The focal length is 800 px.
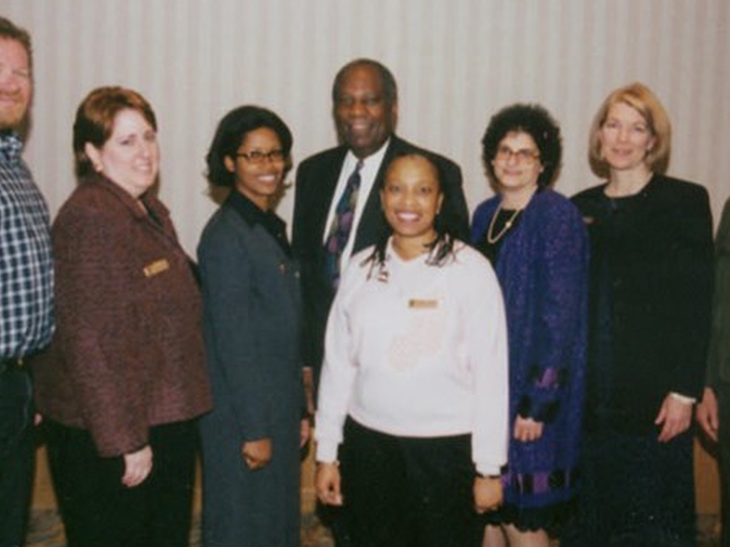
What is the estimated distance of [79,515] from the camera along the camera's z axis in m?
2.03

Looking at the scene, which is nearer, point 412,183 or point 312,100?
point 412,183

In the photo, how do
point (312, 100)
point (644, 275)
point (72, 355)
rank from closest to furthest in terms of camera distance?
point (72, 355), point (644, 275), point (312, 100)

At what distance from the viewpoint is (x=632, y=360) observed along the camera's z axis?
2430 millimetres

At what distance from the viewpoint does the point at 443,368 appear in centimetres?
207

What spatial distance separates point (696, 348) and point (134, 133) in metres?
1.75

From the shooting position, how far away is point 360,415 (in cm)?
218

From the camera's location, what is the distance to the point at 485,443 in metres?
2.08

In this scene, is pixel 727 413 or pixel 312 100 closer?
pixel 727 413

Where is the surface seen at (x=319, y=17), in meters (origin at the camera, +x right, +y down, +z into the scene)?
(-0.21, -1.18, 3.67)

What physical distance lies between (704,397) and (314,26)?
230cm

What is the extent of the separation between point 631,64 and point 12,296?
9.83ft

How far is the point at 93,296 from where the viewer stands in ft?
6.34

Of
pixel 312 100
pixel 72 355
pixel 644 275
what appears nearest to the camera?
pixel 72 355

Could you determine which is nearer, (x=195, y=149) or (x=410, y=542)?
(x=410, y=542)

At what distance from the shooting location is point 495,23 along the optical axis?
3.73 metres

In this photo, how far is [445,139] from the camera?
376cm

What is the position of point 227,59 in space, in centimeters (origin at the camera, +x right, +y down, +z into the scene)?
(-63, -99, 368)

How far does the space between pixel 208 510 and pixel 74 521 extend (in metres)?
0.45

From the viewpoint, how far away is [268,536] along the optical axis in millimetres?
2381

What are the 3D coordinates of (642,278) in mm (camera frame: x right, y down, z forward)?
(843, 15, 2409)

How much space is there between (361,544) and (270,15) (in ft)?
8.08

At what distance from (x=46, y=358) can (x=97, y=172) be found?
1.64 feet
